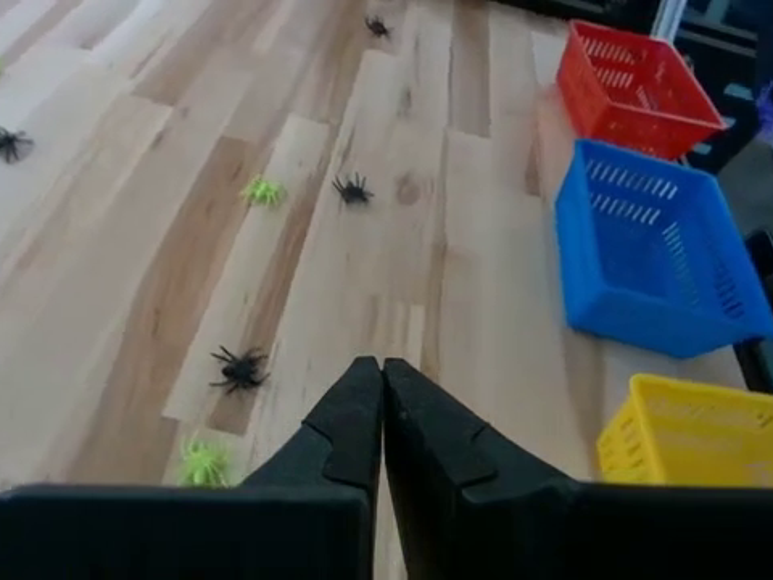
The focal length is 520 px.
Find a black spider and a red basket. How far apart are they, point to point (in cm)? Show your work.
Black spider: at (239, 364), depth ≈ 29.5 cm
Red basket: at (646, 126), depth ≈ 45.5 cm
Difference in the image plane ≈ 37.8 cm
Depth difference = 45.5 - 29.5 = 16.0 cm
Total distance = √(difference in the image plane² + depth difference²) = √(37.8² + 16.0²) = 41.0 cm
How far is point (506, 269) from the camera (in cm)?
37.9
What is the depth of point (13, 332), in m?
0.282
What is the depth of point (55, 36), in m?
0.450
